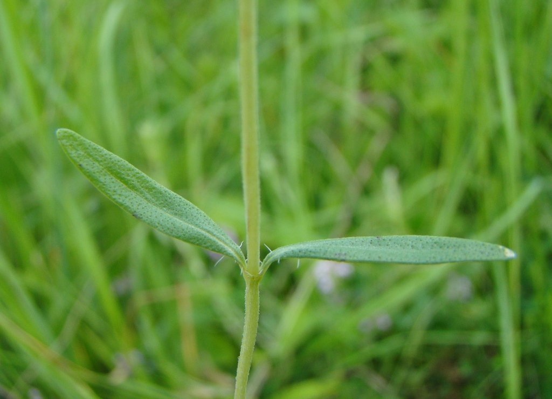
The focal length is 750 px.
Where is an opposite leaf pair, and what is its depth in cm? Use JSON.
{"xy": [219, 241], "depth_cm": 4.5}
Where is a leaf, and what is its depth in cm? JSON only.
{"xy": [394, 251], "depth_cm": 4.2}
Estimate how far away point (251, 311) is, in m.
0.043
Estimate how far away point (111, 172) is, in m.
0.043
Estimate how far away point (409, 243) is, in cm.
4.3
